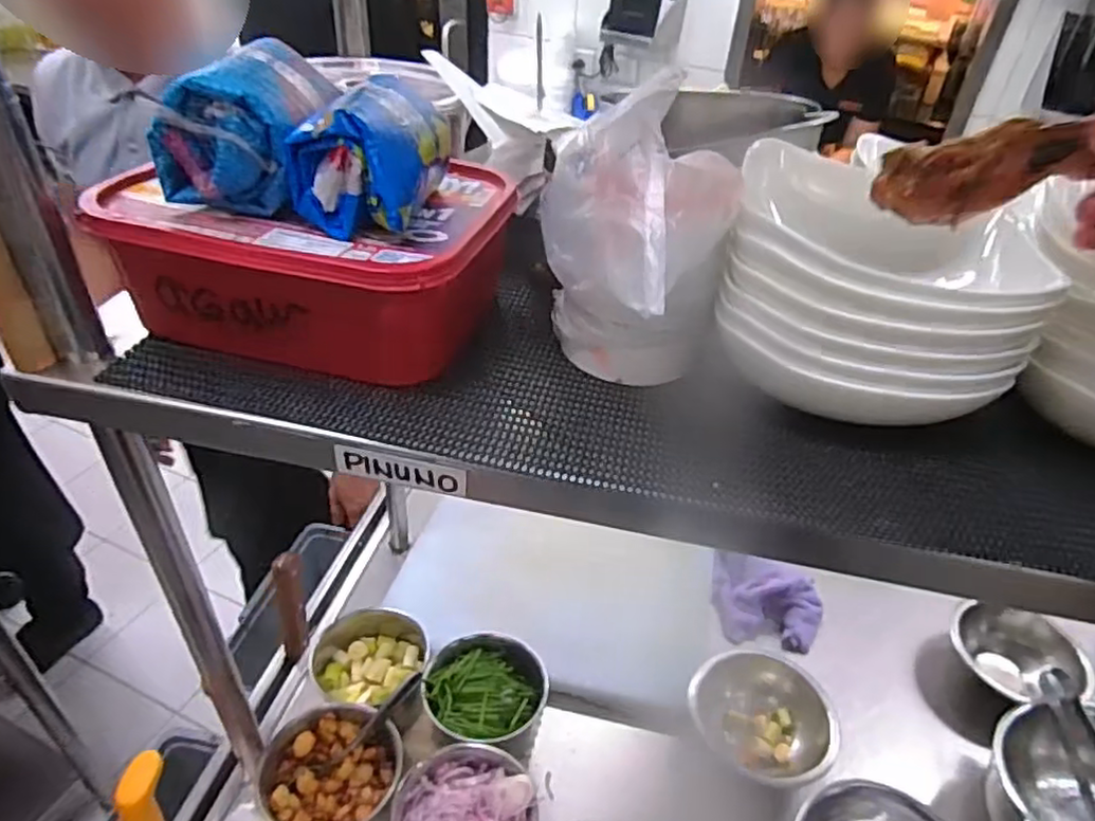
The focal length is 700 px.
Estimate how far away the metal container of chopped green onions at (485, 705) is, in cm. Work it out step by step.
Edge pixels: (514, 638), (515, 759)
Actual size ≈ 12.8 cm
Apparent size = √((515 - 514)² + (759 - 638)²) = 121 px
Distance from the camera = focal length × actual size / apparent size = 700 × 12.8 / 121 = 74.0 cm
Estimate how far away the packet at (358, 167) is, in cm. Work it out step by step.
Edge pixels: (285, 155), (451, 154)
Actual size ≈ 8.5 cm
Apparent size = √((451 - 285)² + (155 - 154)²) = 166 px
Distance from the camera = focal length × actual size / apparent size = 700 × 8.5 / 166 = 35.8 cm
